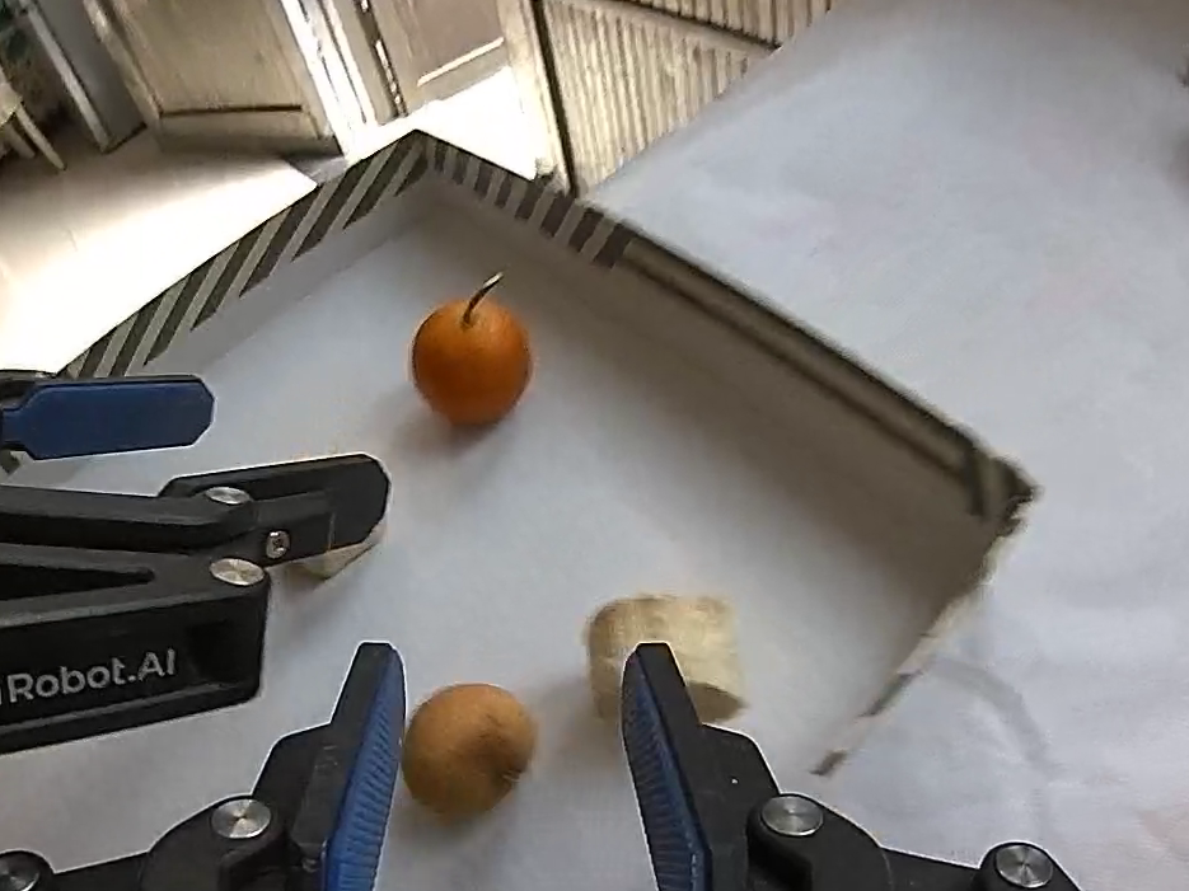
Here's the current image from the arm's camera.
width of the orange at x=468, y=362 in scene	1.2 inches
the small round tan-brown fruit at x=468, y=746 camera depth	5.6 inches
